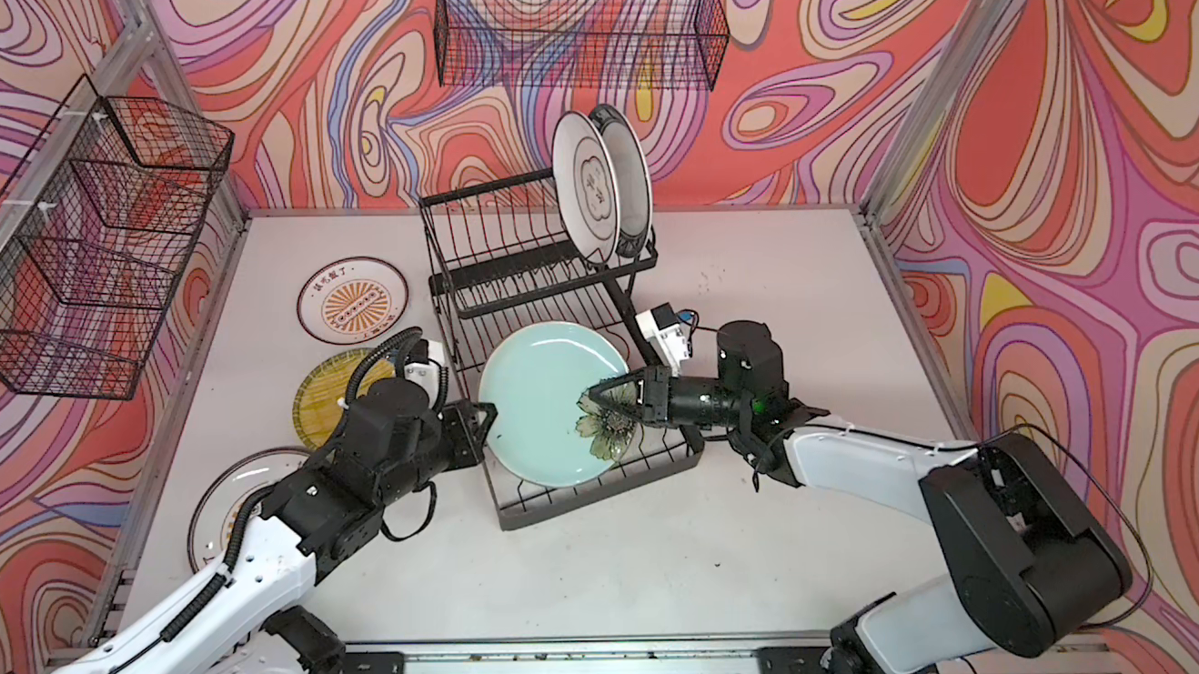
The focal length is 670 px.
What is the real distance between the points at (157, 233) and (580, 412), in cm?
58.1
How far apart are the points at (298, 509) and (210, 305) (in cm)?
71.2
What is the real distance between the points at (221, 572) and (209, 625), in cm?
3.8
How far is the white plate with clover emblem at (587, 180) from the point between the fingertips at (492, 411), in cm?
32.1
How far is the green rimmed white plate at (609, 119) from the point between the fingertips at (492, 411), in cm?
39.7
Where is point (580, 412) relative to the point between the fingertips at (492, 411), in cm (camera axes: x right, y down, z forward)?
10.6, 0.6, 2.4
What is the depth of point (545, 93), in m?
1.097
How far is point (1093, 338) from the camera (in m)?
0.786
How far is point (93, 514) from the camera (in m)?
0.827
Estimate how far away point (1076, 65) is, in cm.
80.7
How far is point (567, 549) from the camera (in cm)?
85.3
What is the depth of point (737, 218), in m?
1.249
